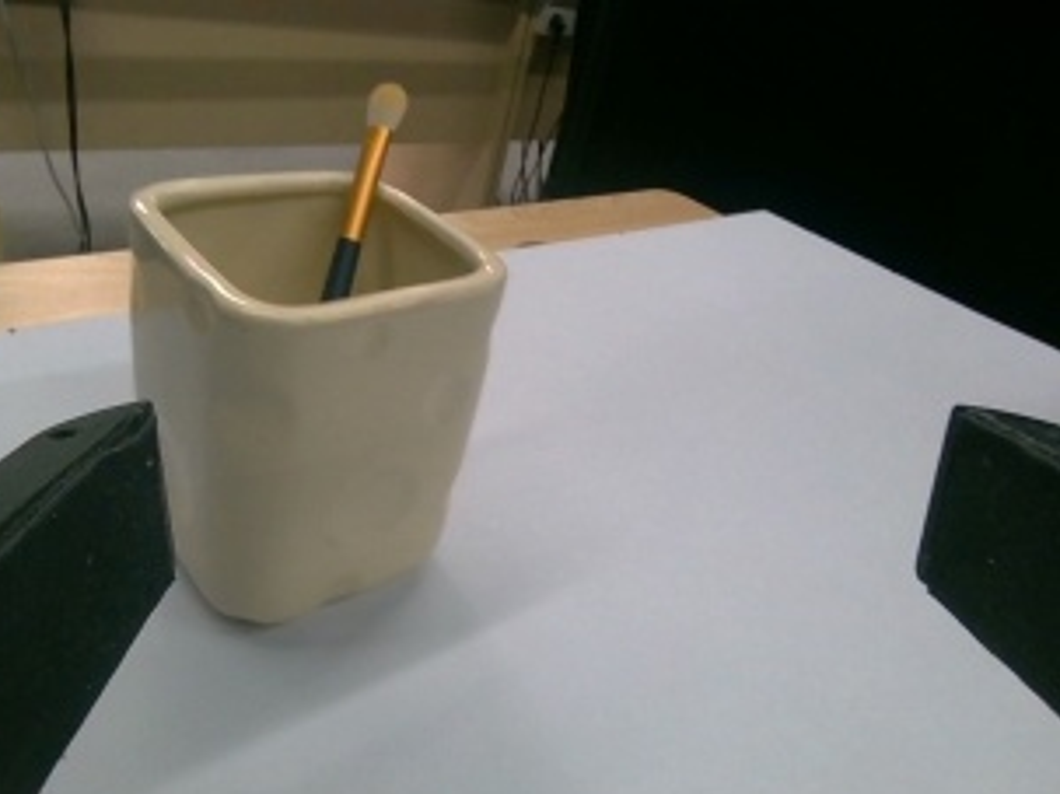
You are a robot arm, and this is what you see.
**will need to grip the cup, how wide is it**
8.9 cm

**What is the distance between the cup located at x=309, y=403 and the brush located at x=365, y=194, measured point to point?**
8.8 cm

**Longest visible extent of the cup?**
13.0 cm

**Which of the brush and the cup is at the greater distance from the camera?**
the brush

